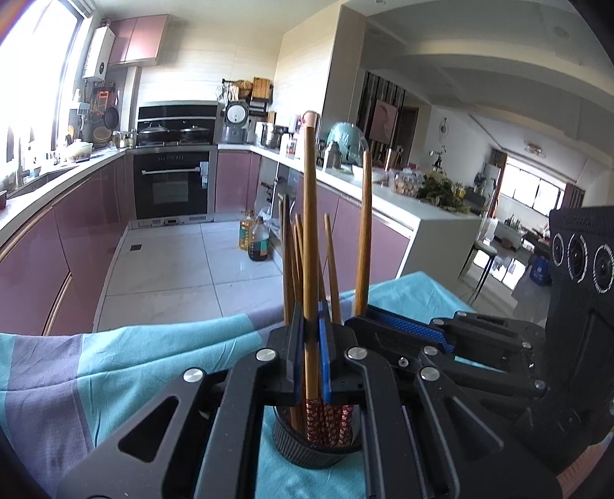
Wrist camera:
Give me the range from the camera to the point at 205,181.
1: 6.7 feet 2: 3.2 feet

1

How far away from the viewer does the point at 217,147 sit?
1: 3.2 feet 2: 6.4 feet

2

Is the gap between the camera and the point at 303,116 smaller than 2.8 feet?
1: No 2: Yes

1

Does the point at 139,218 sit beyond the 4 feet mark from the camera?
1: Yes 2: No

1

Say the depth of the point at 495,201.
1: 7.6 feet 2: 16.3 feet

2

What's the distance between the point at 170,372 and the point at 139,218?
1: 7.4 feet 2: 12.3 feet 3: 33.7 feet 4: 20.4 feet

1

